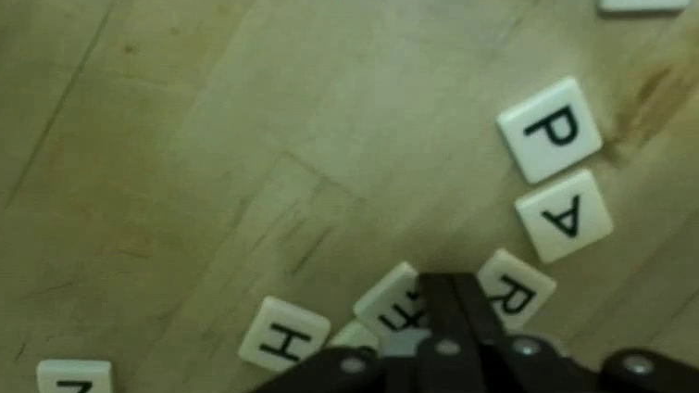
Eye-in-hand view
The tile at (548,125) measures 0.02 m across.
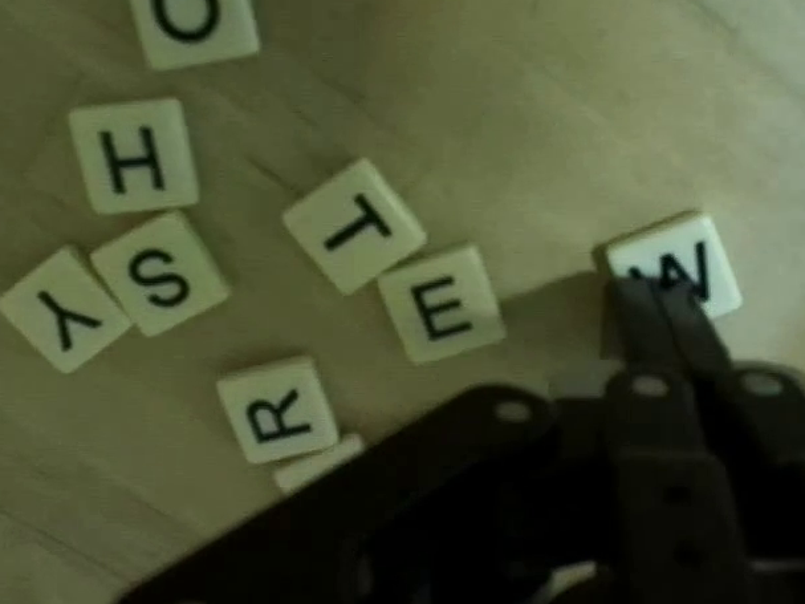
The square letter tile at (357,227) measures 0.02 m across.
